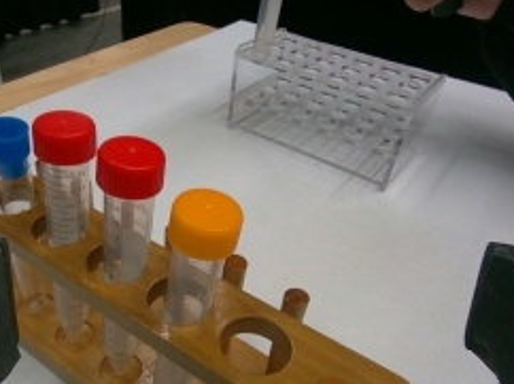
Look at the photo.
Side to side, the width of the orange cap at (204, 215) is about 0.020 m.
The estimated depth of the red cap at (130, 155) from the camera is 0.140 m.
The physical width of the red cap at (130, 155) comes out to 0.020 m.
